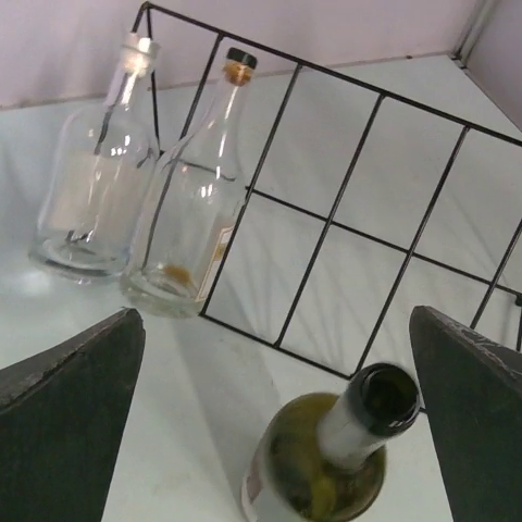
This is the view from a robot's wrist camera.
**left or right of the jaws: the wine bottle near [315, 475]**
right

**left or right of the jaws: the black cap near [383, 394]**
right

